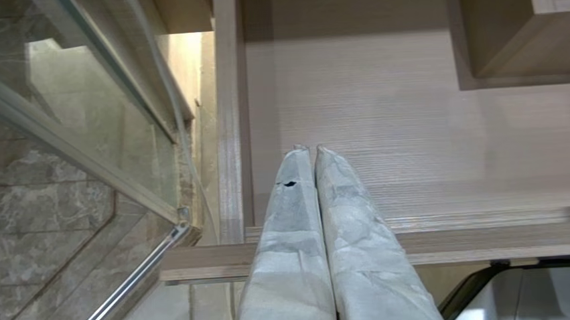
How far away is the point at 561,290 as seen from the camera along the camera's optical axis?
43.0 cm

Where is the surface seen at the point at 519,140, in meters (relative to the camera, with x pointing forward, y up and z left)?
(0.466, 0.020, -0.249)

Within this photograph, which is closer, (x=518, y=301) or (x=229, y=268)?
(x=229, y=268)

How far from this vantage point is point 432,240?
260 millimetres

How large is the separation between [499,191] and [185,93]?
1.389 ft

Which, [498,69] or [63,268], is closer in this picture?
[498,69]

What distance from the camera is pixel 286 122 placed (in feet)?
1.51

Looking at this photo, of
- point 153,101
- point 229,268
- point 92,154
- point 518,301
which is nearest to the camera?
point 229,268

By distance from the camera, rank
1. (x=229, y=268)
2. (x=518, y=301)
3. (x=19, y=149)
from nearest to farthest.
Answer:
1. (x=229, y=268)
2. (x=518, y=301)
3. (x=19, y=149)

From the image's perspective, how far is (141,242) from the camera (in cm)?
62.3

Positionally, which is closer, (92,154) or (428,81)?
(92,154)

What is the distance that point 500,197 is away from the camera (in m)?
0.45

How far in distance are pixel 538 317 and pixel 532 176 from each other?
0.14 meters

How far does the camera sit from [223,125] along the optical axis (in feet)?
1.09

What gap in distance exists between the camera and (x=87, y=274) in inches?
24.18

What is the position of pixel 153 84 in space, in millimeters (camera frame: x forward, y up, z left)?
(547, 96, 170)

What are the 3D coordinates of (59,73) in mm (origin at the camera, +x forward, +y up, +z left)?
(336, 68, 178)

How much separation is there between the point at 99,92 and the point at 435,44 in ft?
1.17

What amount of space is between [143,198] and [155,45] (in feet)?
0.57

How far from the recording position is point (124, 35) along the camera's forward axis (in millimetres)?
450

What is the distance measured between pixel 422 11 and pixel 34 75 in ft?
1.32

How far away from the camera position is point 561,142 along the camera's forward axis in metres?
0.47

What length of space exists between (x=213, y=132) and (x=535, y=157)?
18.16 inches
